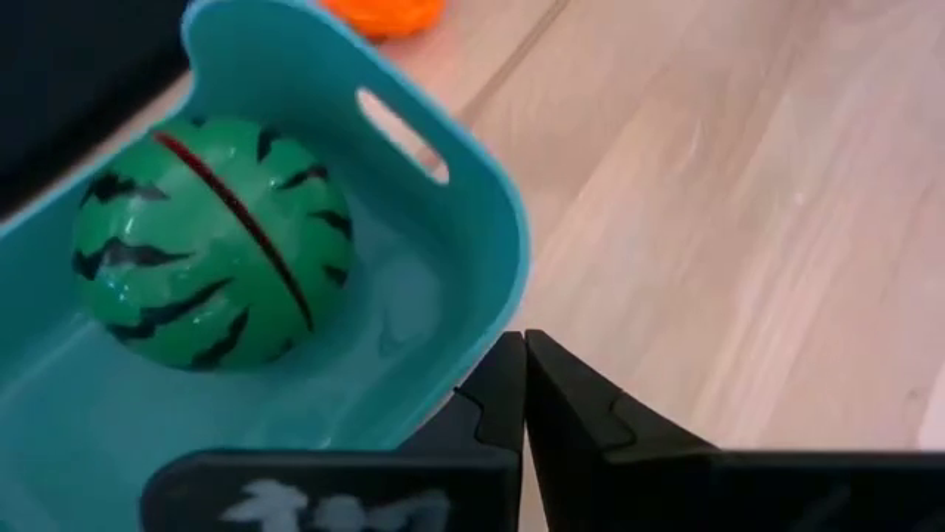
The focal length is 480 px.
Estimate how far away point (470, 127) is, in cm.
17.0
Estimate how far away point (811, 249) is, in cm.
17.1
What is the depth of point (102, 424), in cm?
13.4
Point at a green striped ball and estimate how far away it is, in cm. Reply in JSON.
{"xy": [214, 244], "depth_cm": 9.8}
